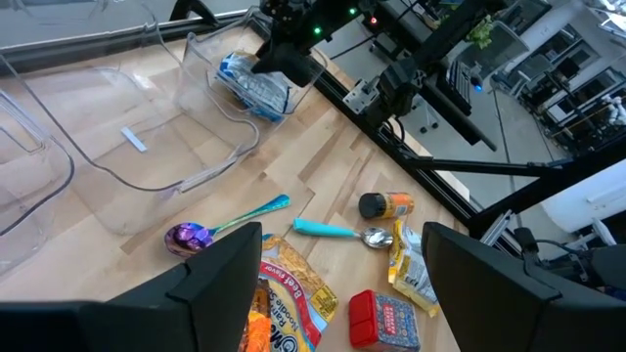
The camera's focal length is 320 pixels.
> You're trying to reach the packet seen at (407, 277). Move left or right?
Right.
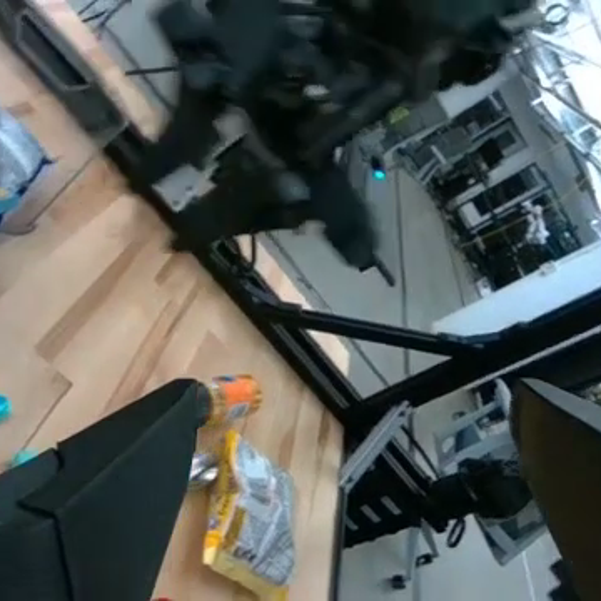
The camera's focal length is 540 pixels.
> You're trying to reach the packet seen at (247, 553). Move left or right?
Left.
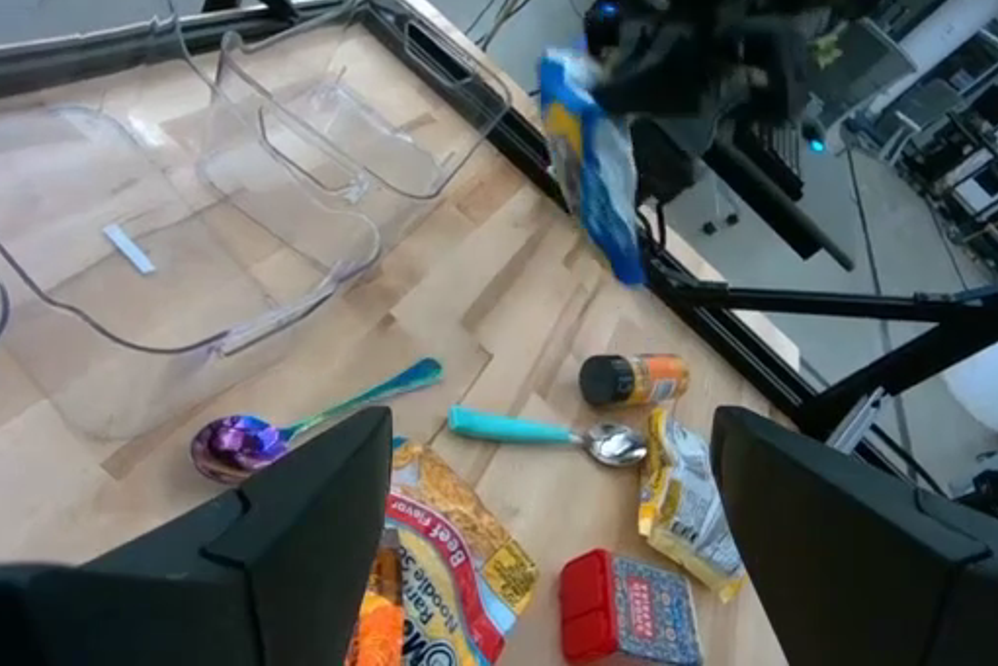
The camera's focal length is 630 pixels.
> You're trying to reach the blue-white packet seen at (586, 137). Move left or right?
Right.
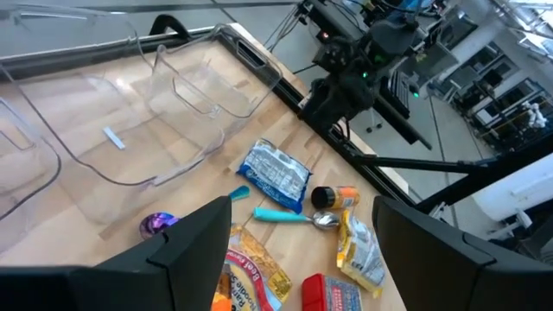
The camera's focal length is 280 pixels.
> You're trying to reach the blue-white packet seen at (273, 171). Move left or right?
Left.
